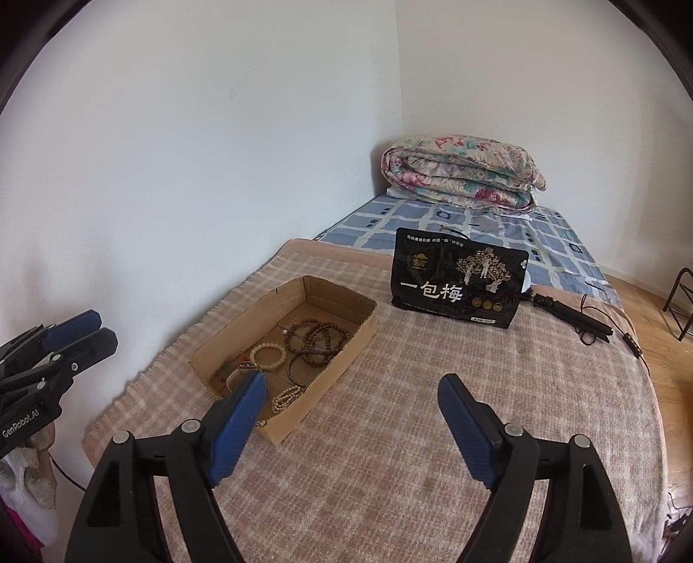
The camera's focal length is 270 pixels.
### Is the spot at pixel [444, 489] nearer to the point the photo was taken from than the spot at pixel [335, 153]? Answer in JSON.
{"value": true}

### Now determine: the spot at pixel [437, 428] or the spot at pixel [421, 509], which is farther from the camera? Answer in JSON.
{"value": "spot at pixel [437, 428]"}

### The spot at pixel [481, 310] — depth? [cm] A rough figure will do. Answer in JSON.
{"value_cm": 43}

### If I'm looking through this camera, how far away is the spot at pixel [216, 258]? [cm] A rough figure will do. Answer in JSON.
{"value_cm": 52}

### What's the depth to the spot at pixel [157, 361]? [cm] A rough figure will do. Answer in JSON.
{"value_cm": 39}

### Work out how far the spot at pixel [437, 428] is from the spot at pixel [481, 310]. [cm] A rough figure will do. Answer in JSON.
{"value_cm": 23}

